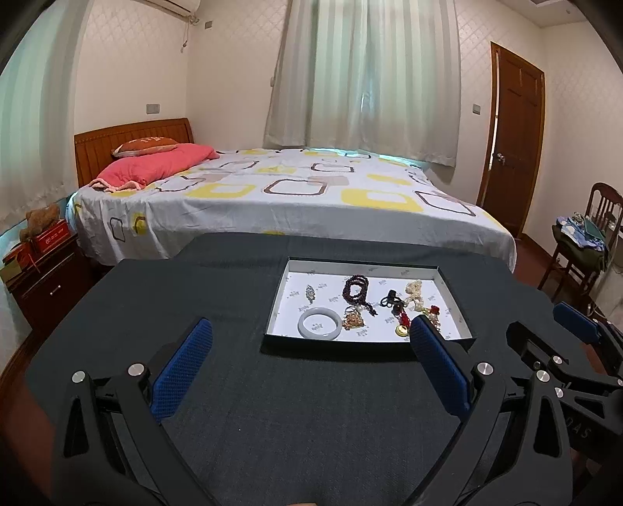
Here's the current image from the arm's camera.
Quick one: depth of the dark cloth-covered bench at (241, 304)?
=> About 411 millimetres.
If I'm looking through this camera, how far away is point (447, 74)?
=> About 1370 millimetres.
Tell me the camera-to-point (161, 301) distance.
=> About 391 millimetres.
